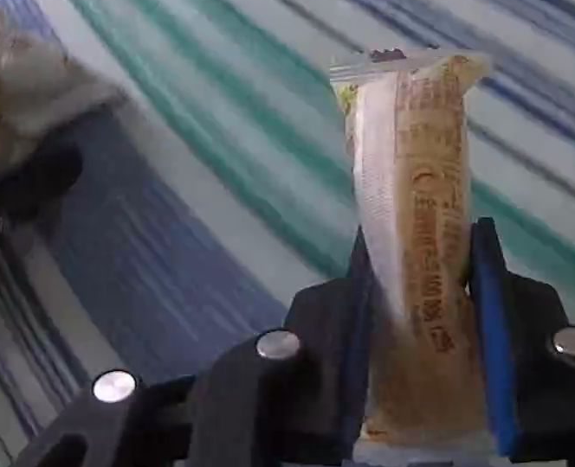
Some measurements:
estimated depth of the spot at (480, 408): 9.6 cm
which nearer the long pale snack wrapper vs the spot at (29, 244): the long pale snack wrapper
